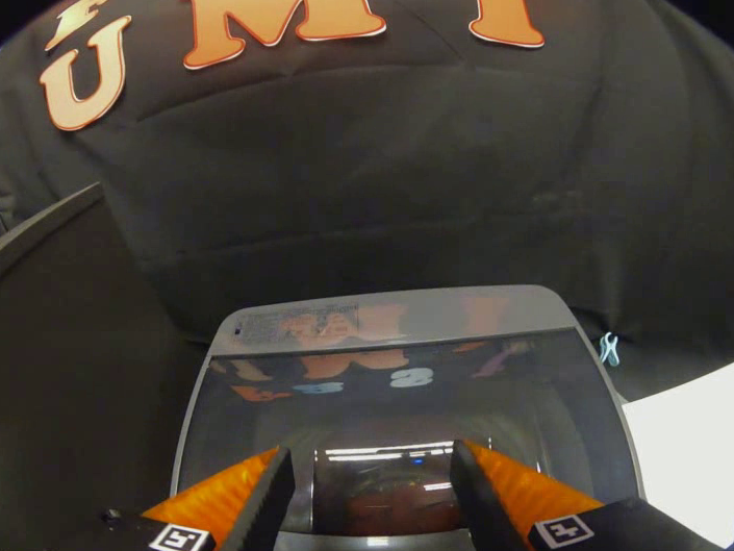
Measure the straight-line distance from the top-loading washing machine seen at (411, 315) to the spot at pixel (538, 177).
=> 57.1 centimeters.
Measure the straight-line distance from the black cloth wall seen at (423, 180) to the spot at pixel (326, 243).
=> 25.5 centimeters.
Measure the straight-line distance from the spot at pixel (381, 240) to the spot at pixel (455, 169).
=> 23.7 centimeters.
